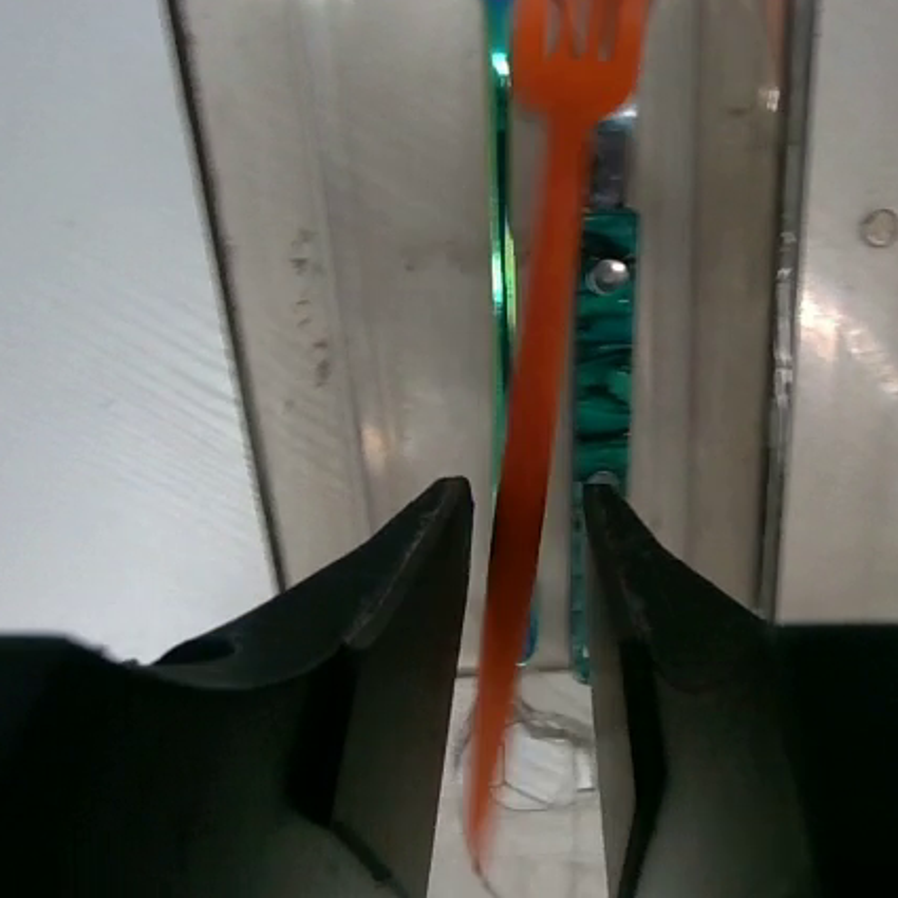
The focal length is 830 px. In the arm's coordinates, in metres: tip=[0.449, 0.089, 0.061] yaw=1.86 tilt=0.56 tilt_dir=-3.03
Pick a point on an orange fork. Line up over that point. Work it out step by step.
Orange fork: at (575, 83)
Going straight down, the gripper lands at: (522, 481)
Offset right in the image ≈ 0.011 m
Offset up in the image ≈ 0.071 m
Image right, in the arm's axes = (cos(yaw), sin(yaw)) = (cos(1.86), sin(1.86)) = (-0.285, 0.958)
Image up, in the arm's axes = (-sin(yaw), cos(yaw)) = (-0.958, -0.285)
Move = offset right · image right + offset up · image up = 0.011 · (-0.285, 0.958) + 0.071 · (-0.958, -0.285) = (-0.071, -0.010) m
Goal = tip + move = (0.449, 0.089) + (-0.071, -0.010) = (0.378, 0.079) m
Distance to move = √((-0.071)² + (-0.010)²) = 0.072 m
Lined up to begin with (within 0.02 m)? 0.072 ≥ 0.02, so no
